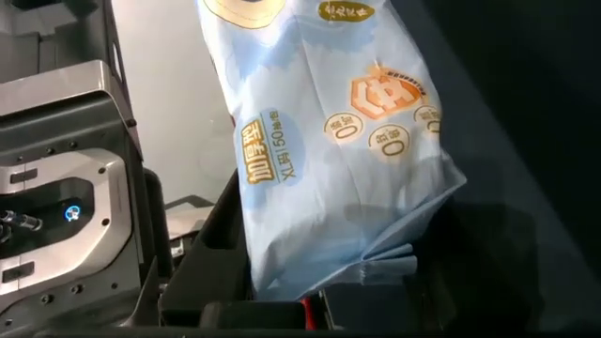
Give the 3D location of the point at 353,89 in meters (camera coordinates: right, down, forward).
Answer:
(0.015, -0.022, 0.083)

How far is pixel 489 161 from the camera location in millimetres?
176

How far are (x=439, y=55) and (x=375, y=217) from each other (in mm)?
177

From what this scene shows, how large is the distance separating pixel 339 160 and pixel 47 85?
0.43m

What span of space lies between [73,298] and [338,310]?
26.8 cm

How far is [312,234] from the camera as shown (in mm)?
73

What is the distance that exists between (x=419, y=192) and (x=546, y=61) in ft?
0.61

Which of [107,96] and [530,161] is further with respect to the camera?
[107,96]

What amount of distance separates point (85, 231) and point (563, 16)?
16.65 inches

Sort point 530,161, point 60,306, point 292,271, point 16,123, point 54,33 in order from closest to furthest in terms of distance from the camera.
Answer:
point 292,271 → point 530,161 → point 60,306 → point 16,123 → point 54,33

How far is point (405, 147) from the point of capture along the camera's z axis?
0.251ft

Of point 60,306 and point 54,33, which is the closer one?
point 60,306

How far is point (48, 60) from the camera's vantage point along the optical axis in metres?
0.41

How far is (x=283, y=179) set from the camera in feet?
0.26

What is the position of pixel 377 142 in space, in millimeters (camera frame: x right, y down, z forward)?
(19, -7, 76)

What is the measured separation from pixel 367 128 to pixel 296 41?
3.4cm

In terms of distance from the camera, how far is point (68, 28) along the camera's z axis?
430 mm

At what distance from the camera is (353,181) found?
2.87 inches

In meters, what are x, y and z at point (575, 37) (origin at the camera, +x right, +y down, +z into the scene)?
(0.174, -0.084, 0.193)

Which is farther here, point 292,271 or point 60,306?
point 60,306

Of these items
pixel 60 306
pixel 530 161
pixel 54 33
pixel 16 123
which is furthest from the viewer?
pixel 54 33

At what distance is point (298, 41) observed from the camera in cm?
8.9

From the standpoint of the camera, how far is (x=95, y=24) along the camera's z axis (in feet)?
1.41
